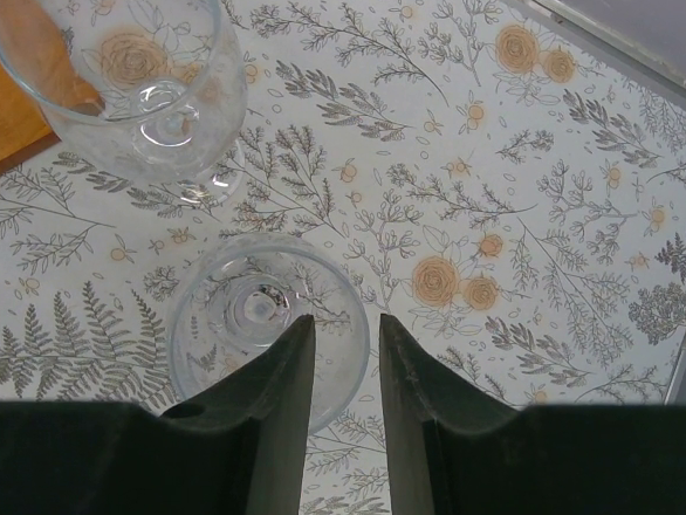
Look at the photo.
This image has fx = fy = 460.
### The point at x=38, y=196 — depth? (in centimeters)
approximately 30.4 cm

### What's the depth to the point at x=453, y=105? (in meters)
approximately 0.363 m

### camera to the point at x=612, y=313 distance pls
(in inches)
approximately 15.4 in

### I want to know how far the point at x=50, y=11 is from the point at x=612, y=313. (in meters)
approximately 0.481 m

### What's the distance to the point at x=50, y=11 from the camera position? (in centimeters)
approximately 30.2 cm

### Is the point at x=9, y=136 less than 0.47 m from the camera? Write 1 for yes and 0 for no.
1

